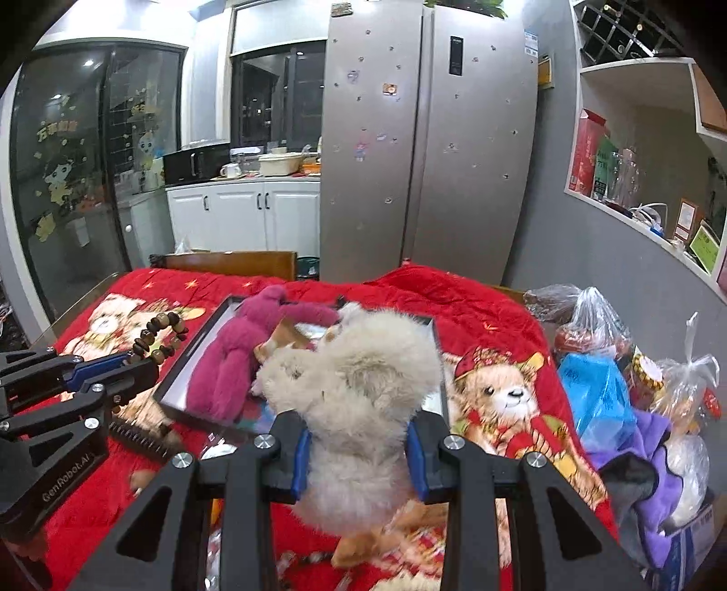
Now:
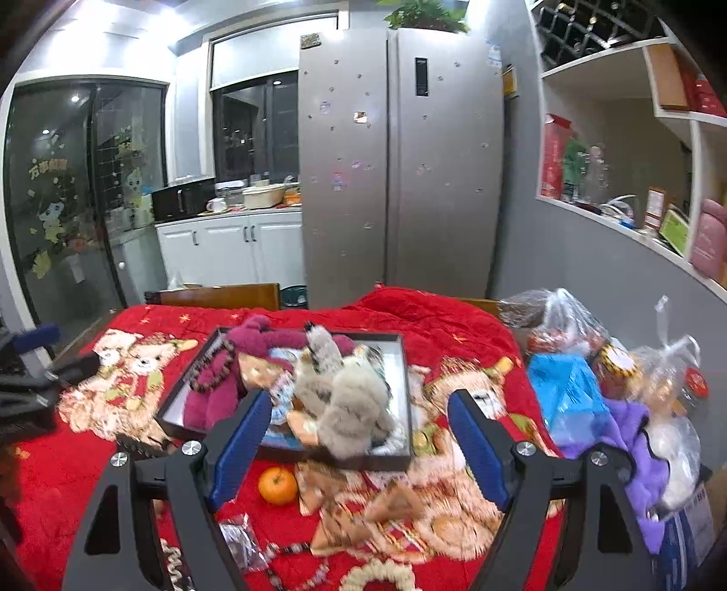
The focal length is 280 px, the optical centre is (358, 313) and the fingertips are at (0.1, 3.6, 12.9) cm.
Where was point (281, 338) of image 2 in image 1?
[303, 313]
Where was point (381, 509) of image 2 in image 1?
[412, 516]
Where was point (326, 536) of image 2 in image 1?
[352, 546]
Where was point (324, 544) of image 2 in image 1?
[349, 554]
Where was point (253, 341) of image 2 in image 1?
[271, 314]
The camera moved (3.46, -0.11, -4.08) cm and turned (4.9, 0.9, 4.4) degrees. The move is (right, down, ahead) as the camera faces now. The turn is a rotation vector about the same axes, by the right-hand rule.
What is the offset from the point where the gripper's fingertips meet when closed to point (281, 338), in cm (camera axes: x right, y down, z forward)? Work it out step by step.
Same point in image 1: (303, 313)
Lens distortion: too large to triangulate
Estimated depth ≈ 36.3 cm
Right of the camera ≈ -10.3 cm
Down from the camera ≈ 3.3 cm
From the fingertips = (right, down, depth) - fingertips = (-10.3, 3.3, 36.3) - (0.1, 3.6, 12.9) = (-10.4, -0.3, 23.4) cm
Between the fingers? no
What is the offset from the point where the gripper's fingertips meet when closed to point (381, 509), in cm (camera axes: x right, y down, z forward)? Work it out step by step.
Same point in image 1: (412, 516)
Lens distortion: too large to triangulate
Estimated depth ≈ 20.5 cm
Right of the camera ≈ 2.1 cm
Down from the camera ≈ 17.5 cm
From the fingertips = (right, down, depth) - fingertips = (2.1, 17.5, 20.5) - (0.1, 3.6, 12.9) = (2.0, 13.9, 7.6) cm
Between the fingers? no
